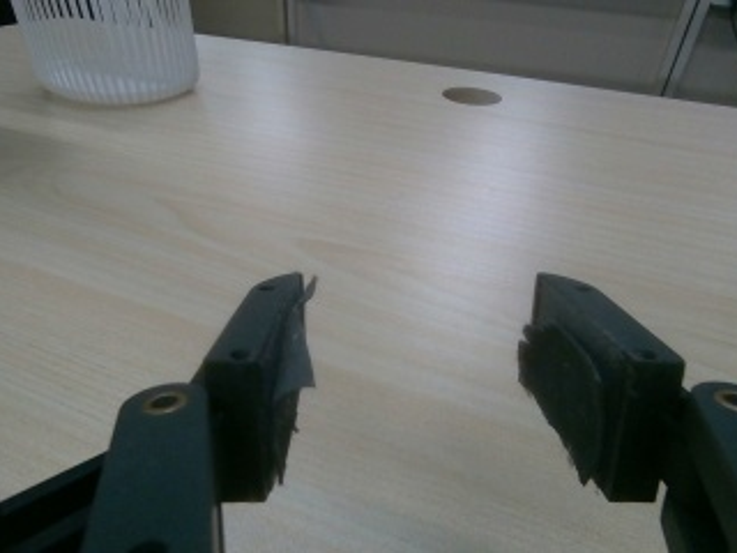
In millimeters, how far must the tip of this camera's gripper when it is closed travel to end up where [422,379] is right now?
75

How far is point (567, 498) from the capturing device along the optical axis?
0.475ft

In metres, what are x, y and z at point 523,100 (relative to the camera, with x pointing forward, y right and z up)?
(0.457, 0.143, 0.162)

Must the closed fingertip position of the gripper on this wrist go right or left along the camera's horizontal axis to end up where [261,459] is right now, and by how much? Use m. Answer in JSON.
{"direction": "left", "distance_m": 0.025}

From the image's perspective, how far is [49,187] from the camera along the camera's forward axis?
29.0 centimetres

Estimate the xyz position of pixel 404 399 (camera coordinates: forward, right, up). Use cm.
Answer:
(17.3, 1.2, -4.3)

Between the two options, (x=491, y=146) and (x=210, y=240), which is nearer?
(x=210, y=240)

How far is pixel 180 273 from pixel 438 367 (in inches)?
4.90

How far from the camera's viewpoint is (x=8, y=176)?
300 millimetres

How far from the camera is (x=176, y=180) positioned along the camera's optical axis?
304 millimetres

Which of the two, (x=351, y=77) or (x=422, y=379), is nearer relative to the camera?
(x=422, y=379)

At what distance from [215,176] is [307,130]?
0.321ft

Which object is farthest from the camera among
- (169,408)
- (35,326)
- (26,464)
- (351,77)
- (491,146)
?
(351,77)

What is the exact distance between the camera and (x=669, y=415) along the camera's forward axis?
0.228 feet

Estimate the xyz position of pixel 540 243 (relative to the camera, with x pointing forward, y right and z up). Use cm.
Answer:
(25.9, 8.9, 1.7)

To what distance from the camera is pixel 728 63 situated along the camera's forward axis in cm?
147.5

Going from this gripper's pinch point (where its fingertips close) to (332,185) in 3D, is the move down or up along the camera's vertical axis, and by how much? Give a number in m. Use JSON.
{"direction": "up", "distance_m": 0.064}

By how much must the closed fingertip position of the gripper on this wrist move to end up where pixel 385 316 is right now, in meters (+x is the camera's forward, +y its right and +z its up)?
(0.096, -0.002, -0.008)

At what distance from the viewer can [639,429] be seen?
7.0 cm

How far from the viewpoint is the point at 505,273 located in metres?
0.236

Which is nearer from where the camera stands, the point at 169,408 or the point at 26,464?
the point at 169,408

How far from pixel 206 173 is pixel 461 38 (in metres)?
1.690

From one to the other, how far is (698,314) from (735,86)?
171.1 centimetres

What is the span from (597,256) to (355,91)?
296mm

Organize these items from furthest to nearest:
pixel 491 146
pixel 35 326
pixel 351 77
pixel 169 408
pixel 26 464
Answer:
1. pixel 351 77
2. pixel 491 146
3. pixel 35 326
4. pixel 26 464
5. pixel 169 408

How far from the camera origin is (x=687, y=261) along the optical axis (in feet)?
0.820

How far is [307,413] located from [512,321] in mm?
95
